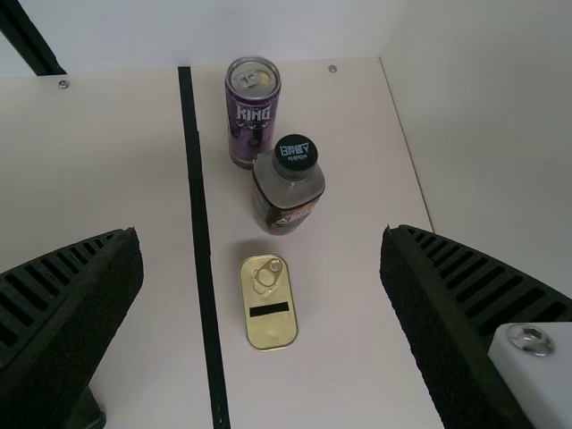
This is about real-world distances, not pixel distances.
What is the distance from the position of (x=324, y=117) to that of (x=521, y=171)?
0.274 metres

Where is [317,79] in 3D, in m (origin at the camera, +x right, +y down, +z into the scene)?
(0.049, -0.211, 0.549)

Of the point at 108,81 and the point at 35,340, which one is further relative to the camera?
the point at 108,81

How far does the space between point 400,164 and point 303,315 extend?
10.27 inches

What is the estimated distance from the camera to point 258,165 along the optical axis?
350 millimetres

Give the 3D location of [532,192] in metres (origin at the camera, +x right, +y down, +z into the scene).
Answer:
(0.234, -0.020, 0.331)

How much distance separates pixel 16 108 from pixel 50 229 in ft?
0.612

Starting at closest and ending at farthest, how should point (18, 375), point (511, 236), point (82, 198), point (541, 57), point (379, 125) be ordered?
point (18, 375) → point (541, 57) → point (511, 236) → point (82, 198) → point (379, 125)

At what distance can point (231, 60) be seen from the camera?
0.531m

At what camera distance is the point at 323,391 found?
0.401m

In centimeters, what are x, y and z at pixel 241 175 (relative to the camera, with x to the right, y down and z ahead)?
(-6.1, -5.2, 47.9)

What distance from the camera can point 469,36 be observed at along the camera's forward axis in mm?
384

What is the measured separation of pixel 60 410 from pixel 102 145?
468 mm

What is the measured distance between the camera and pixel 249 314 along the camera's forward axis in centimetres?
37.7

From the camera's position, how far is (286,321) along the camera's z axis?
37.8 centimetres

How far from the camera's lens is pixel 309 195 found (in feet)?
1.131

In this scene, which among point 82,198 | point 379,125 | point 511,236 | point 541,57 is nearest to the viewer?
point 541,57

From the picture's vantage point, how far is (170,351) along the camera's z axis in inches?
15.58

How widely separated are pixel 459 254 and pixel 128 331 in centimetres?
40.2

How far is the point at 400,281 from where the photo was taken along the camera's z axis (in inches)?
3.68

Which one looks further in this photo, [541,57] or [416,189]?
[416,189]

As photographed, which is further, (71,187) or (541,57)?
(71,187)

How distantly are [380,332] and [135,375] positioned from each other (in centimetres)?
28.8
